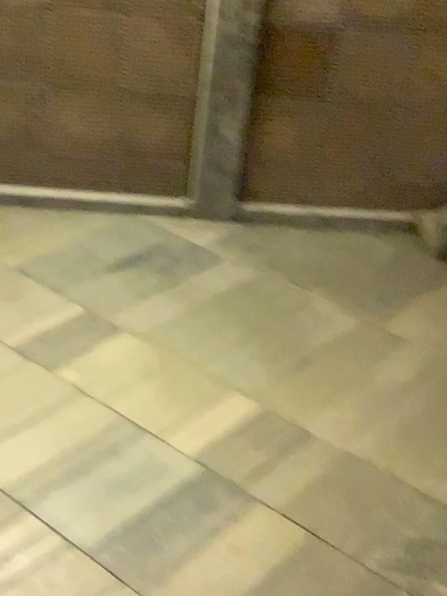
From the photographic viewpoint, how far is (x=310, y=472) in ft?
7.39

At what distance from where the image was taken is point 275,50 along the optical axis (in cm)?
316

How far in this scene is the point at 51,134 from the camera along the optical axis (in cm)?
327

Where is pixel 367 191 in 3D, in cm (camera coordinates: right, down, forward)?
(51, -38, 342)

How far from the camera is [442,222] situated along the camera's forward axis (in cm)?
343

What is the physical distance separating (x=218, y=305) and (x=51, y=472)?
930 mm

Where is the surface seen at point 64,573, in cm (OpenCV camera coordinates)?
(-32, 56, 187)

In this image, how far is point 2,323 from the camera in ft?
8.78

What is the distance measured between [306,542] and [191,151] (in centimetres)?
167

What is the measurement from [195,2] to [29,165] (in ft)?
2.66

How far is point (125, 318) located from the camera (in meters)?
2.77

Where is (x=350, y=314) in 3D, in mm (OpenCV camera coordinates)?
(388, 51, 2942)

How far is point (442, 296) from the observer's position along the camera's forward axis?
10.2ft

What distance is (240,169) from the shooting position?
3.36m

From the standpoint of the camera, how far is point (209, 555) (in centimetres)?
197
